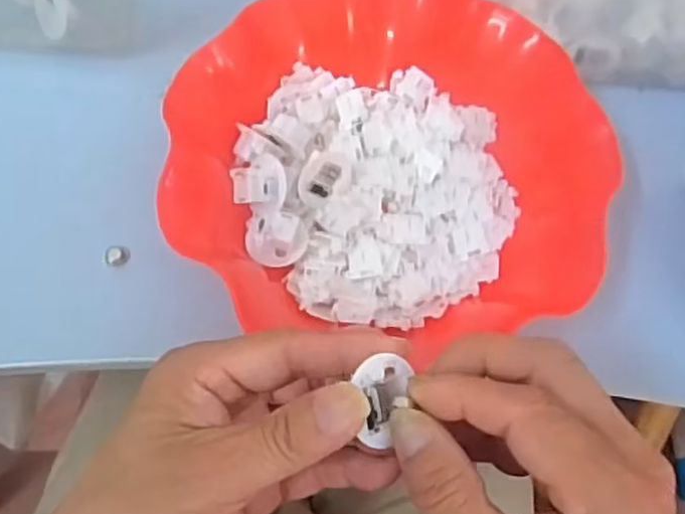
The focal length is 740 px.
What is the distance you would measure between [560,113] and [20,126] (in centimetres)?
31.4

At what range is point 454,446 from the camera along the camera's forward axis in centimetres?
24.9

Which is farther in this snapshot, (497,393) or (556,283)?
(556,283)

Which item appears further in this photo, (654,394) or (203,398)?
(654,394)

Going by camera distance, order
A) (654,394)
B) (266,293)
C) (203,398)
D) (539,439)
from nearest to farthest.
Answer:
(539,439) → (203,398) → (266,293) → (654,394)

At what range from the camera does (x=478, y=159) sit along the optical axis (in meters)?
0.434

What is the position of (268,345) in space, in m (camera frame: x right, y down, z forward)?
(-0.027, 0.032, 0.265)

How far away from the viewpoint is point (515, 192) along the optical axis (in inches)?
16.84

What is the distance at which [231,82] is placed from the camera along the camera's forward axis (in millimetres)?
409

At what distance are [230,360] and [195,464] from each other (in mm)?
39

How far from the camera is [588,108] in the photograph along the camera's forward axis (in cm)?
39.6

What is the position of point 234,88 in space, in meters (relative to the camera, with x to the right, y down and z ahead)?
(-0.059, -0.092, 0.411)

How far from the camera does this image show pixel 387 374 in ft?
0.872

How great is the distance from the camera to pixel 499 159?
435 mm

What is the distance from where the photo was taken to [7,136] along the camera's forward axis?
1.451ft

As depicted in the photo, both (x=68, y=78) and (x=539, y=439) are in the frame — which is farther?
(x=68, y=78)

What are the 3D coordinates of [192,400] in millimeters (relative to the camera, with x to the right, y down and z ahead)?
(-53, 51, 259)

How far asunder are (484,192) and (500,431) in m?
0.209

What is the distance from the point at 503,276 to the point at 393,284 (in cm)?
5.9

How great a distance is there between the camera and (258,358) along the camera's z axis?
26.4 centimetres

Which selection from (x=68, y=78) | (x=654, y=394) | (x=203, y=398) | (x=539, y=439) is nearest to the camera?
(x=539, y=439)

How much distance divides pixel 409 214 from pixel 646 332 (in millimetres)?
150

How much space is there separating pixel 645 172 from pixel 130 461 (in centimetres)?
34.9
